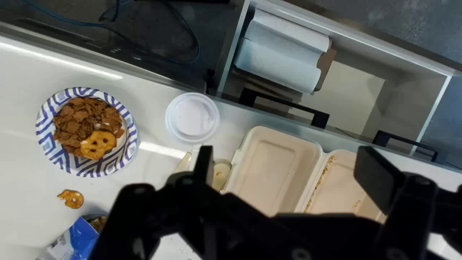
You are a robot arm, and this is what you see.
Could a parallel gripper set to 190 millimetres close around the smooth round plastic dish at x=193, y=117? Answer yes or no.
Yes.
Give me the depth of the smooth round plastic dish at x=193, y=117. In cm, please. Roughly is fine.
47 centimetres.
